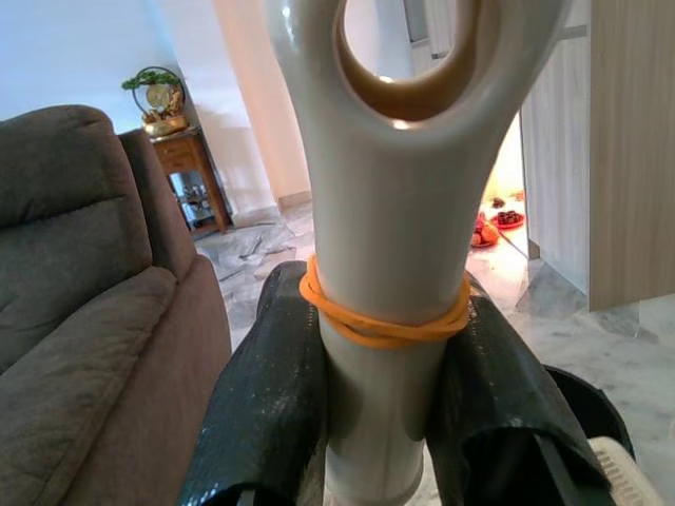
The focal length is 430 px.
Tell me the distance between the camera and the spot at pixel (x=168, y=322). Give it in cm. Format: JSON
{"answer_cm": 91}
Any idea how far the spot at pixel (x=642, y=100) is from the spot at pixel (x=168, y=322)? Give it in cm. Format: JSON
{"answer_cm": 122}
I'd like to know the distance between the spot at pixel (x=127, y=288) and the spot at pixel (x=38, y=127). Give it in cm. Format: JSON
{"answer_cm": 38}
what depth is the spot at pixel (x=127, y=288) at
Give it in cm. Format: JSON
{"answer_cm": 90}
